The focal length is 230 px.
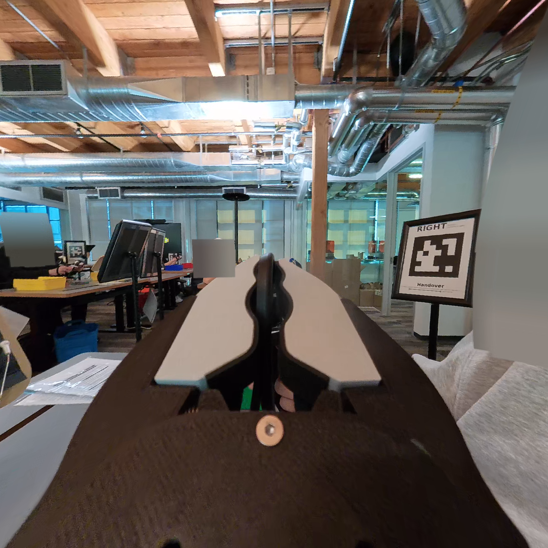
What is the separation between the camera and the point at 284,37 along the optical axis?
2.56 m

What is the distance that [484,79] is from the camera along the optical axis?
99.79 inches

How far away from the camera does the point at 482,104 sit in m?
2.14

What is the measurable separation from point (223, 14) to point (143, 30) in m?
0.95

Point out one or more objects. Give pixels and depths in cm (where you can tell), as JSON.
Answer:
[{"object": "black cable", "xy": [266, 292]}, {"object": "stand", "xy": [434, 258], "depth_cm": 78.9}]

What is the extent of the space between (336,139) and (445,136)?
3.960ft

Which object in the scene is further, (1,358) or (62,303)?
(62,303)

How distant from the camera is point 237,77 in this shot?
2314mm

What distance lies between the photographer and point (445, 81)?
8.264ft

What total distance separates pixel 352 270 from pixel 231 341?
4.73m

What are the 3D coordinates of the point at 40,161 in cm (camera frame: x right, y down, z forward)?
(-476.9, -229.8, 470.5)

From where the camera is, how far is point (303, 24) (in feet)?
7.92

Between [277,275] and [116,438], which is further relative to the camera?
[277,275]

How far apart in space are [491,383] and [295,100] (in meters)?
2.89

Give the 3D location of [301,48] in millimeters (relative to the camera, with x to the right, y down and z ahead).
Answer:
(323, -2640, 2694)

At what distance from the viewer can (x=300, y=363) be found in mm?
68

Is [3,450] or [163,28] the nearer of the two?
[3,450]

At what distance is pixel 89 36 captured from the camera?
2274 millimetres
